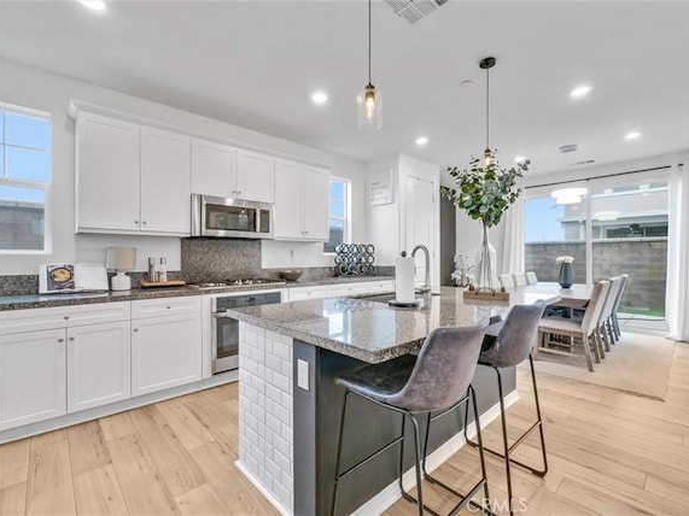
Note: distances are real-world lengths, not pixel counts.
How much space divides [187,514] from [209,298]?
5.65 feet

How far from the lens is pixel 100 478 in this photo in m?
1.80

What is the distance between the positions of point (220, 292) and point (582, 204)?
6024 millimetres

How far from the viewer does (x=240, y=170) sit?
3.52m

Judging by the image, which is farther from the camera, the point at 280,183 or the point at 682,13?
the point at 280,183

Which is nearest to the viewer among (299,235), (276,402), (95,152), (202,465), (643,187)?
(276,402)

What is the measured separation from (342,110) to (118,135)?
204 cm

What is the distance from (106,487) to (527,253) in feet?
22.0

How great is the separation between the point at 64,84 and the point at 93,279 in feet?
5.40

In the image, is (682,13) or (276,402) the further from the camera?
(682,13)

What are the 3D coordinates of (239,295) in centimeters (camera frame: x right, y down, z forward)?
(-101, 36, 314)

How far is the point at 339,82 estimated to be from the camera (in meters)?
2.83

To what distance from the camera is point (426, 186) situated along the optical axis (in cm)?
537

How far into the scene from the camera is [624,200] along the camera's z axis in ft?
17.5

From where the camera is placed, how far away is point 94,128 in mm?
2643

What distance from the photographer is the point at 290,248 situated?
435cm

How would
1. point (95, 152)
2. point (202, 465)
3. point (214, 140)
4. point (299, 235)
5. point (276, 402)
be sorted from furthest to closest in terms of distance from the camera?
point (299, 235)
point (214, 140)
point (95, 152)
point (202, 465)
point (276, 402)

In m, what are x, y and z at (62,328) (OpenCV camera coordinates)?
(-1.95, 0.49, 2.26)

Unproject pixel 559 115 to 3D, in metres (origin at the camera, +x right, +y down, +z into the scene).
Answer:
(2.27, -1.51, 3.47)

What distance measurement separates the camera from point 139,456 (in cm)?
199

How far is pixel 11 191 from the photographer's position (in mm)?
2601

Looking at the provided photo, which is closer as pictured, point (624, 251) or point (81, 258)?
point (81, 258)

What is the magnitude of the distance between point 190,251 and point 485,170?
9.47 feet
